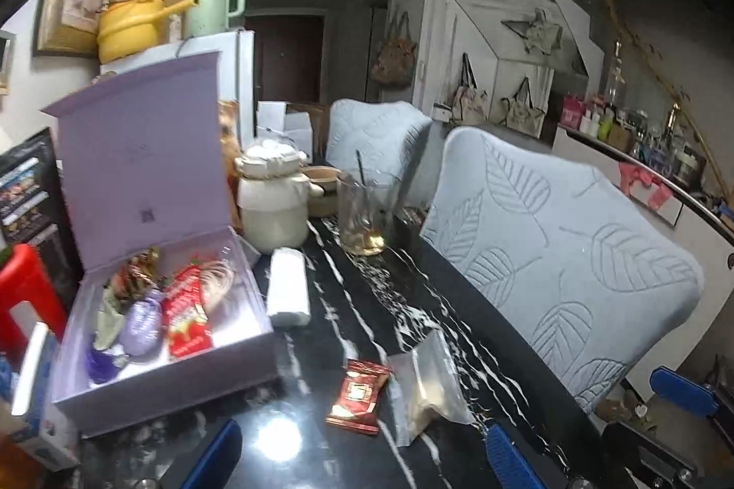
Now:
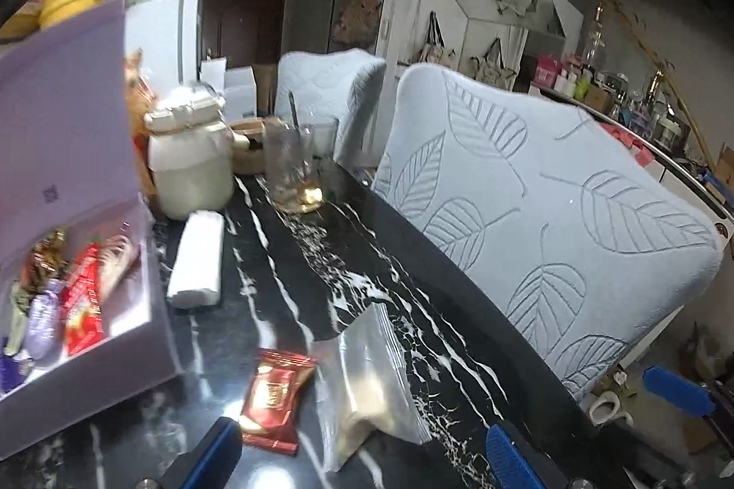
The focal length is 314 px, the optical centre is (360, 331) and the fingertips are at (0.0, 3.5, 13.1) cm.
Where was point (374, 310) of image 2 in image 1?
[435, 333]
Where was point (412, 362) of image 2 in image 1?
[459, 374]
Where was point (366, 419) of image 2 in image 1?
[432, 407]
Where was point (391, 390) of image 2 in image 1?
[449, 388]
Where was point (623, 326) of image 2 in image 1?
[621, 351]
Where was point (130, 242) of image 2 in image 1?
[229, 267]
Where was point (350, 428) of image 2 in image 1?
[418, 415]
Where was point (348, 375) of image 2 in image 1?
[420, 376]
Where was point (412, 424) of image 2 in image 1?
[464, 413]
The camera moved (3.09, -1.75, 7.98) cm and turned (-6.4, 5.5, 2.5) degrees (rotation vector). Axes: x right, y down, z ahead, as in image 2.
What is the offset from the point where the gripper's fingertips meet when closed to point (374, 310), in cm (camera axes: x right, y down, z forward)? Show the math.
Match in image 1: (435, 333)
Lens distortion: too large to triangulate
Estimated depth ≈ 19.7 cm
Right of the camera = (x - centre x) · depth / focal length = (374 - 360) · 19.7 / 314 = 0.9 cm
Down from the camera = (y - centre y) · depth / focal length = (310 - 331) · 19.7 / 314 = -1.3 cm
Offset = (right, down, depth) - fingertips = (0.9, -1.3, 19.7) - (0.0, 3.5, 13.1) = (0.9, -4.8, 6.6) cm
Would closing now pinch that exact spot? no
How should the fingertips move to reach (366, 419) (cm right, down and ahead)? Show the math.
Match in image 1: (432, 407)
Lens distortion: small
With the camera's turn undone = (432, 407) rotated by (6.4, -5.5, -2.5) degrees = (402, 367)
Parallax in y = 367 - 419 = -52 px
Pixels from centre = 367 - 331 = 36 px
Depth = (focal length · move down - pixels from centre · move ahead) / parallax = (314 · (-1.75) - 36 · 7.98) / (-52) = (-549.5 - 287.28) / (-52) = -836.78 / (-52) = 16.1 cm
Right of the camera = (x - centre x) · depth / focal length = (366 - 360) · 16.1 / 314 = 0.3 cm
Down from the camera = (y - centre y) · depth / focal length = (419 - 331) · 16.1 / 314 = 4.5 cm
Offset = (right, down, depth) - fingertips = (0.3, 4.5, 16.1) - (0.0, 3.5, 13.1) = (0.3, 1.0, 3.0) cm
Would closing now pinch that exact spot? no
